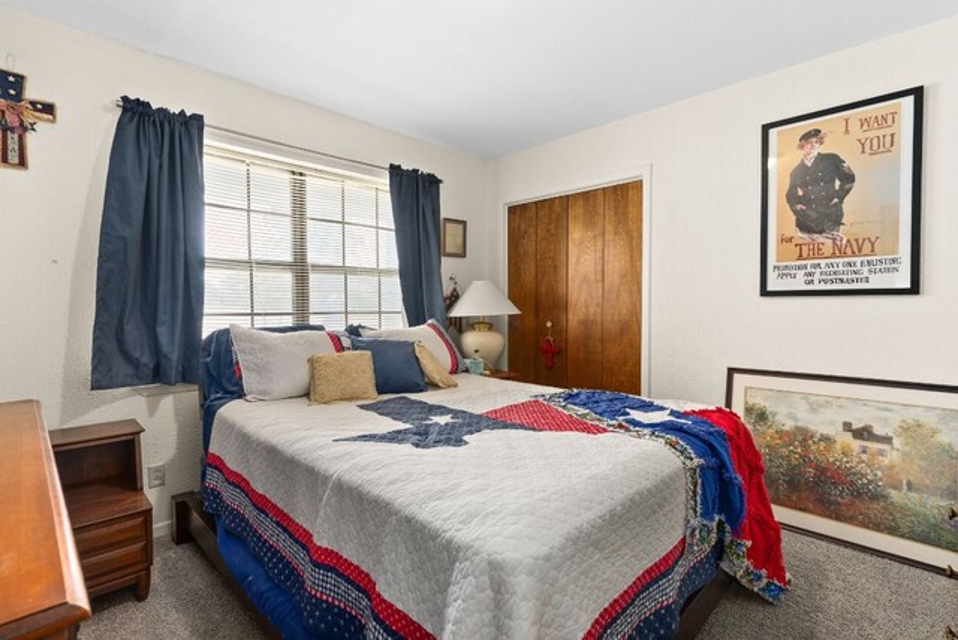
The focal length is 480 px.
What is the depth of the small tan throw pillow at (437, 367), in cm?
280.3
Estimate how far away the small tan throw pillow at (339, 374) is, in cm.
240.8
